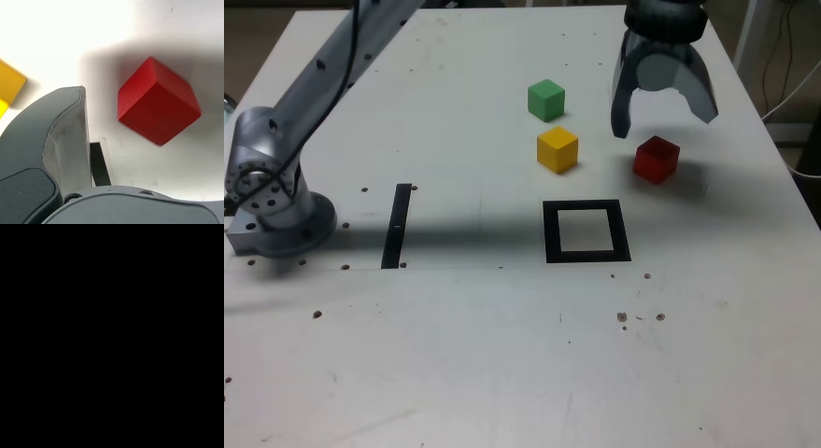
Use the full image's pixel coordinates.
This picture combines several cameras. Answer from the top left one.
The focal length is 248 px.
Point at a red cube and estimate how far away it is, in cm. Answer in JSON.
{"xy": [158, 99], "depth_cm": 15.7}
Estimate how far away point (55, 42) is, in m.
0.186
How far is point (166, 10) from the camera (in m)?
0.162
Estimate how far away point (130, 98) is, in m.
0.174
